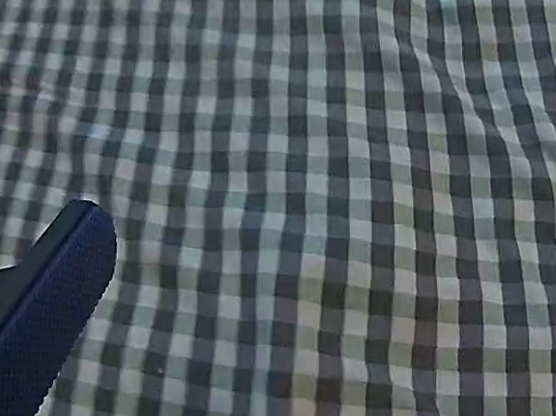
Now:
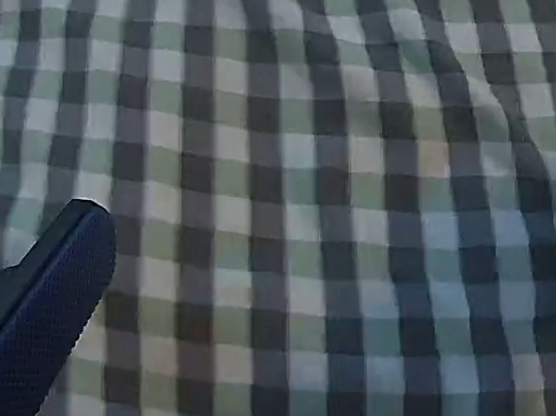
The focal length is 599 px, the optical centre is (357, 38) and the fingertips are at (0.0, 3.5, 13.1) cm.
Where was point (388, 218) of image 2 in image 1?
[539, 246]
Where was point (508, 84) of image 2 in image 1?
out of view
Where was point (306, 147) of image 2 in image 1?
[486, 206]
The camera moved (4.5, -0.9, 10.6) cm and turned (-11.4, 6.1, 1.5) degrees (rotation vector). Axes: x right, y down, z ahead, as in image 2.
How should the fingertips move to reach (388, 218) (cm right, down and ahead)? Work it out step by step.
In image 1: (539, 246)
Lens distortion: too large to triangulate
Depth: about 15.2 cm
Right of the camera = (x - centre x) * depth / focal length = (388 - 357) * 15.2 / 599 = 0.8 cm
Down from the camera = (y - centre y) * depth / focal length = (218 - 38) * 15.2 / 599 = 4.6 cm
From the fingertips = (right, down, depth) - fingertips = (0.8, 4.6, 15.2) - (0.0, 3.5, 13.1) = (0.8, 1.1, 2.1) cm
Between the fingers? no
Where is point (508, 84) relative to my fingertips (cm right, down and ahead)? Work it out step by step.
In image 1: out of view, so can't triangulate
Depth: about 16.9 cm
Right of the camera = (x - centre x) * depth / focal length = (508 - 357) * 16.9 / 599 = 4.3 cm
Down from the camera = (y - centre y) * depth / focal length = (84 - 38) * 16.9 / 599 = 1.3 cm
From the fingertips = (right, down, depth) - fingertips = (4.3, 1.3, 16.9) - (0.0, 3.5, 13.1) = (4.3, -2.2, 3.8) cm
Between the fingers? no
